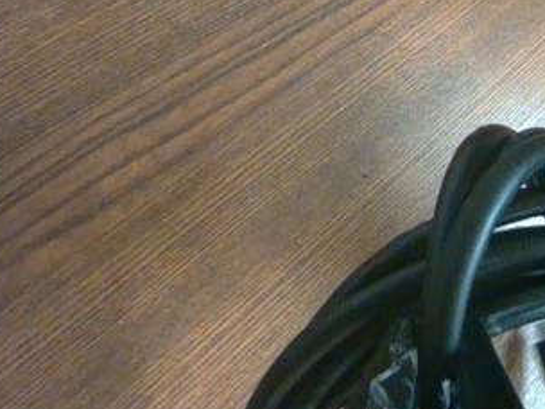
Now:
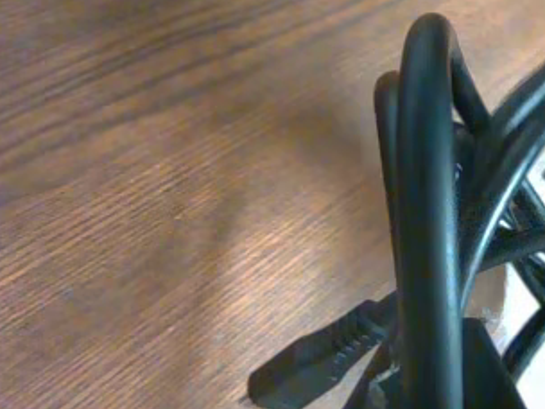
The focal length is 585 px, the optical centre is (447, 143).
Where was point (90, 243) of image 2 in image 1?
[34, 362]
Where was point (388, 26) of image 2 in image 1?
[332, 78]
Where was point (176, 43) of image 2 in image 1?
[103, 145]
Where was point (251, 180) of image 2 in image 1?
[194, 270]
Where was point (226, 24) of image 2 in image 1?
[154, 113]
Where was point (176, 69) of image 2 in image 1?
[105, 171]
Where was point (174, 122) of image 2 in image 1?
[108, 227]
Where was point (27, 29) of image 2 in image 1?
out of view
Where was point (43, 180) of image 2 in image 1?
out of view
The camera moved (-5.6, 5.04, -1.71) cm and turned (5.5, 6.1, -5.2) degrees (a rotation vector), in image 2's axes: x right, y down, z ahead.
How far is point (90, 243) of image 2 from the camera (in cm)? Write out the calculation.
Match in image 1: (34, 362)
Lens distortion: too large to triangulate
Depth by eye ~ 20.6 cm
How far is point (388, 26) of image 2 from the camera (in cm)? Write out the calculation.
Match in image 1: (332, 78)
Lens distortion: small
With the camera's turn undone = (332, 78) rotated by (-5.5, -6.1, 5.2) degrees = (271, 120)
Shift in x = 271 - 388 = -117 px
Pixels from centre = 271 - 447 = -176 px
Depth = (focal length * move right - pixels from centre * move ahead) / shift = (585 * (-5.6) - (-176) * (-1.71)) / (-117) = (-3276 - 300.96) / (-117) = -3576.96 / (-117) = 30.6 cm
